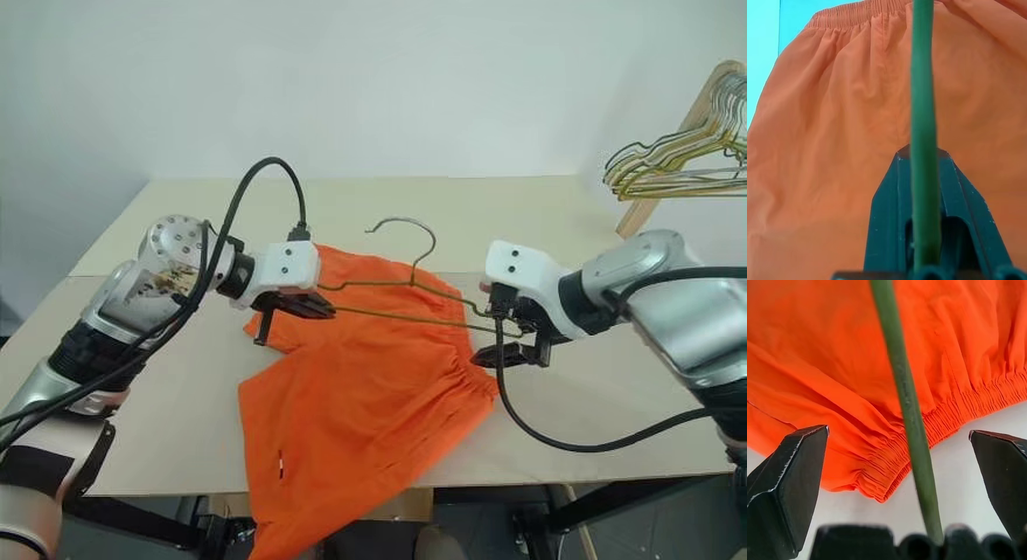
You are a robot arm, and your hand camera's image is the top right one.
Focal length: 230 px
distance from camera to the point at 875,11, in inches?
10.0 inches

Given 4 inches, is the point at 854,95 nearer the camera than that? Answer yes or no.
no

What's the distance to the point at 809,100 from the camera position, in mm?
265 millimetres

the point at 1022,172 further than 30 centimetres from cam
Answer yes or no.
no

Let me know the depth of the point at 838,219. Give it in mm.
237 millimetres

